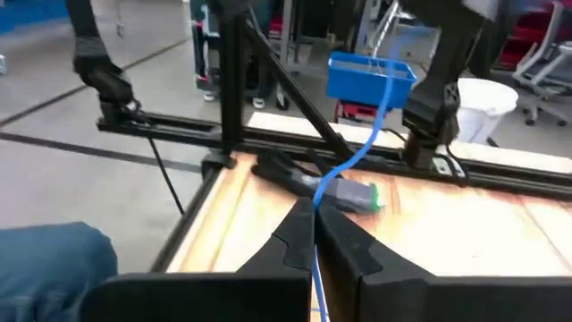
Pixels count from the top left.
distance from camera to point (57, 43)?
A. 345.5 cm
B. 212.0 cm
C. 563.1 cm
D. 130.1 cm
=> A
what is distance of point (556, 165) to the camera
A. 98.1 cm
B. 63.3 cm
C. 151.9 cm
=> B
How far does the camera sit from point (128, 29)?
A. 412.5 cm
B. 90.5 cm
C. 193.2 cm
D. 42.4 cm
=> A
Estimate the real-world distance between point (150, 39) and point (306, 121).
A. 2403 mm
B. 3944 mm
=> B
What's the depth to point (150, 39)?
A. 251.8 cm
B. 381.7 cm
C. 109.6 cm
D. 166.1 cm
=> B
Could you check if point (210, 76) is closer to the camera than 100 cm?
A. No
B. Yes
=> A
